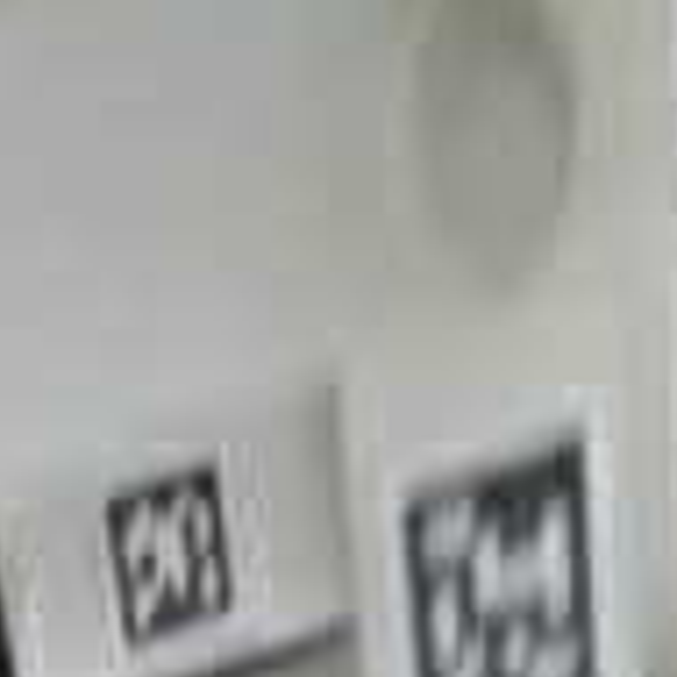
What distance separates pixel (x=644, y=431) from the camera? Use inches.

5.1 inches

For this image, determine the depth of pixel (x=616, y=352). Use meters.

0.121 meters

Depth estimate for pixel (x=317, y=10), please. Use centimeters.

10.5 centimeters

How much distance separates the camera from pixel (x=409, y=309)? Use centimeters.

11.6 centimeters

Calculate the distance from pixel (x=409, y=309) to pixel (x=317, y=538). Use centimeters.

9.9 centimeters

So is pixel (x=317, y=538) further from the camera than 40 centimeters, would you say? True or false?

False

